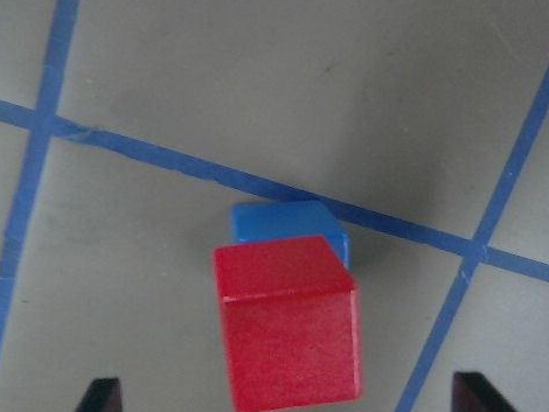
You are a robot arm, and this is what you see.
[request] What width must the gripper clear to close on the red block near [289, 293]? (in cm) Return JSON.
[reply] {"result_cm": 4.7}
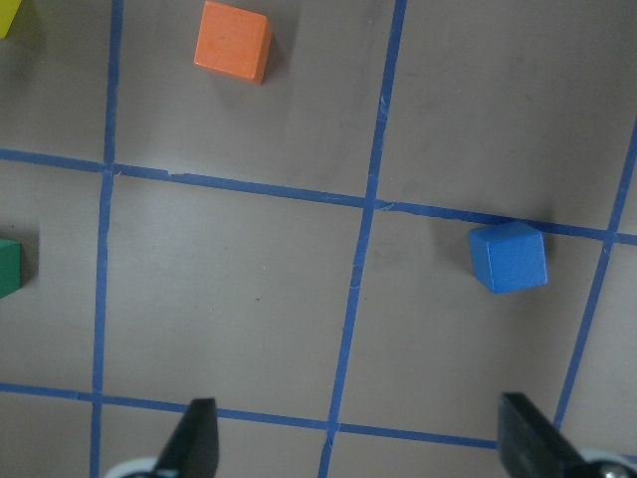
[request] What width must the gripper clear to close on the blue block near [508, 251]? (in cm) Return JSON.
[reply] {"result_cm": 6.5}
